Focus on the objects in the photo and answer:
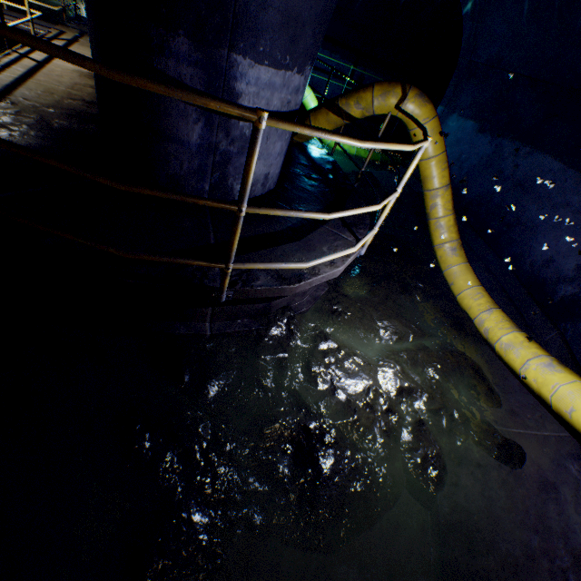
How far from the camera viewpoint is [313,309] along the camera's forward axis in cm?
359

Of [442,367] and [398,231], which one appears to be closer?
[442,367]

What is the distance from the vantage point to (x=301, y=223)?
11.1 ft

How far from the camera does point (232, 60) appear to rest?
2.34m

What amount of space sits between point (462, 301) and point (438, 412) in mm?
2083

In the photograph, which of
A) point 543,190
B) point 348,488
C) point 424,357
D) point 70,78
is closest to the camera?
point 348,488

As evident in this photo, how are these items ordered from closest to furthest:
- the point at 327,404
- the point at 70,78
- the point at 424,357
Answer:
the point at 327,404
the point at 424,357
the point at 70,78

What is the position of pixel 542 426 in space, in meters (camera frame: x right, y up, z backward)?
(2.74, -1.48, -3.16)

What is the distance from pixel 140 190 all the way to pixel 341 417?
238 centimetres

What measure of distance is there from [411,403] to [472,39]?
778 centimetres

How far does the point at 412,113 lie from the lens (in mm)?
4035

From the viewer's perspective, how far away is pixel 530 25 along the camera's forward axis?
5109mm

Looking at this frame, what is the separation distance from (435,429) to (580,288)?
311cm

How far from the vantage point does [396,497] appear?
2457mm

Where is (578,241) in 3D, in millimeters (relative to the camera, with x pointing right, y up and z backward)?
(4182, 705, -4215)

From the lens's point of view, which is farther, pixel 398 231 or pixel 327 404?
pixel 398 231

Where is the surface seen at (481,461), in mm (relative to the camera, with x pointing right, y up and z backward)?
(1863, -1668, -2832)

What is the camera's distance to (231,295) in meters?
2.28

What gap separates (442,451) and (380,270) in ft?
8.25

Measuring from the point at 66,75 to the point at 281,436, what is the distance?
19.4 ft

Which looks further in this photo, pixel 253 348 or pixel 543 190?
pixel 543 190

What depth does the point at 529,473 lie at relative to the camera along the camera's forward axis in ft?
9.12

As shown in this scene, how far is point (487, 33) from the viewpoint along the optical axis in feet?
19.3
